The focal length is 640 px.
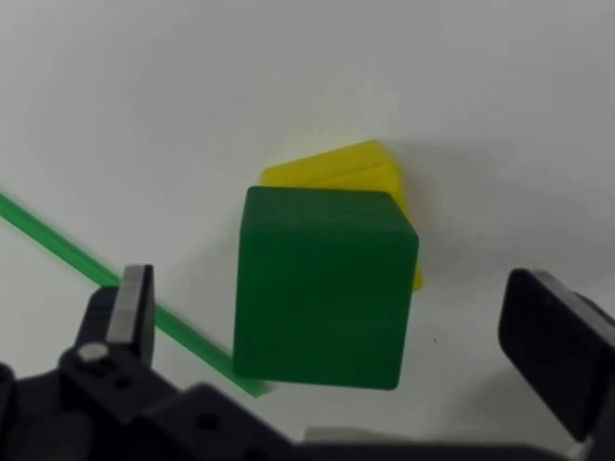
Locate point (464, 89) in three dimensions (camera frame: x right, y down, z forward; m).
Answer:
(0.061, -0.056, 0.267)

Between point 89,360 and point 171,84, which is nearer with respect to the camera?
point 89,360

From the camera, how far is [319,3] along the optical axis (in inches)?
9.98

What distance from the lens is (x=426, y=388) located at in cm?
30.9

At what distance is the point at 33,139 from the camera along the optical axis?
0.264m

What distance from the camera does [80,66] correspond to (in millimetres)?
256

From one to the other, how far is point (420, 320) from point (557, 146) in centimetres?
9.1

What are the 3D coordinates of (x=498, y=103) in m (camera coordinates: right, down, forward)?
(0.074, -0.051, 0.269)

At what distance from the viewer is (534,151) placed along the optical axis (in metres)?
0.276

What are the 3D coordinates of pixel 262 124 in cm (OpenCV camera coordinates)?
(-1.9, -4.4, 26.7)

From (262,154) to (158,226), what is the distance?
0.057 m

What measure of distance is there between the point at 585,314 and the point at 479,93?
0.142 metres

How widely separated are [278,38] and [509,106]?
9.5cm

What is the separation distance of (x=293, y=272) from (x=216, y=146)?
0.102 metres

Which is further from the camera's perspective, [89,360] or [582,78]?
[582,78]

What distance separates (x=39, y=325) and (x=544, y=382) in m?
0.227

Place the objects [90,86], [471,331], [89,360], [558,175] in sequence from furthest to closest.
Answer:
[471,331] → [558,175] → [90,86] → [89,360]

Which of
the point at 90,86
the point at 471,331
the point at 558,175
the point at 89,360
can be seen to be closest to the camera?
the point at 89,360

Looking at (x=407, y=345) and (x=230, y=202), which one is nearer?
(x=230, y=202)

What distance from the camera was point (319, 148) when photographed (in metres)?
0.271

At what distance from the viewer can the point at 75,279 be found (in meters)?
0.286

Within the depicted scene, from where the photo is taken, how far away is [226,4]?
252 millimetres

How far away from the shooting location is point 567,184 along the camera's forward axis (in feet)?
0.923
